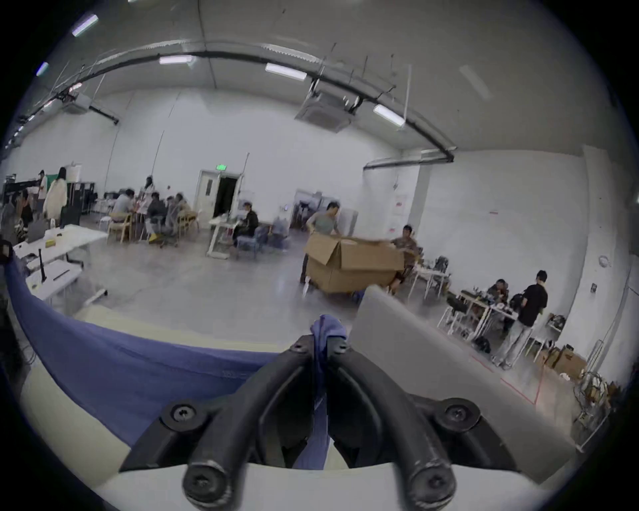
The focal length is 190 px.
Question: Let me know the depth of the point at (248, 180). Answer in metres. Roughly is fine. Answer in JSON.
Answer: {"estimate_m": 5.9}

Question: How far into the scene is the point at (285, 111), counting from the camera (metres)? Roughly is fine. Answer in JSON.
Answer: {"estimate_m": 5.5}

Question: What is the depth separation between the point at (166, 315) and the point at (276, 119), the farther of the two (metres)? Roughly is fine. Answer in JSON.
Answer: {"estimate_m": 4.0}

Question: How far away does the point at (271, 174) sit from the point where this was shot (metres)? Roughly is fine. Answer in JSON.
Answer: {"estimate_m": 6.1}

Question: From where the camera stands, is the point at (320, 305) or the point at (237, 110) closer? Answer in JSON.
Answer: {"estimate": "point at (320, 305)"}

